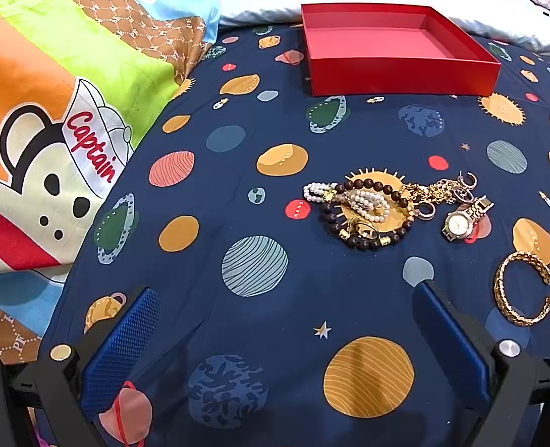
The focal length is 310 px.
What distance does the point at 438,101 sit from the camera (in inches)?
11.96

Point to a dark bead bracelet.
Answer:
[336, 222]

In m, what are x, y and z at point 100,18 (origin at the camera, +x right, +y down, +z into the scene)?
(-0.245, -0.273, 0.306)

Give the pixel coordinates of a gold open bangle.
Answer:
(523, 295)

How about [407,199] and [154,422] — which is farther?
[407,199]

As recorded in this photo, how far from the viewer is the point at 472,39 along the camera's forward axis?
1.009ft

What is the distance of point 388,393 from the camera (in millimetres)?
156

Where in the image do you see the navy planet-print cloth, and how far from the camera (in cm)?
(253, 149), 28.9 cm

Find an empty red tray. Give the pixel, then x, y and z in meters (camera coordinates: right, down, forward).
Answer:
(404,78), at (0.147, -0.161, 0.301)

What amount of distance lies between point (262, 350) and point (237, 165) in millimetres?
166

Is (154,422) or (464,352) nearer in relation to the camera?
(464,352)

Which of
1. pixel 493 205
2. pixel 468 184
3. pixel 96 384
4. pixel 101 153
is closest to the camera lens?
pixel 96 384

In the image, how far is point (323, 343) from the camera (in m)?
0.181

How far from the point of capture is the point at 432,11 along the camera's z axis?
39.3cm

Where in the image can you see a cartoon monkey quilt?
[5,78]

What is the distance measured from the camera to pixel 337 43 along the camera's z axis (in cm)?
41.3

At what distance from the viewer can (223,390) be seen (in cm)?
16.9

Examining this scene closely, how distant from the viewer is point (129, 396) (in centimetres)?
16.7

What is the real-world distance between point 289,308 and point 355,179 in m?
0.123

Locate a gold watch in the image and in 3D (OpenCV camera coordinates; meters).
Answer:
[459, 222], at (0.140, 0.002, 0.206)

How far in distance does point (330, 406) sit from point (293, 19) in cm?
56.9

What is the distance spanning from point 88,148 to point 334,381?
0.980 ft

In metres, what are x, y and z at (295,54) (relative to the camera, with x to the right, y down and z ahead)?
(0.030, -0.243, 0.401)
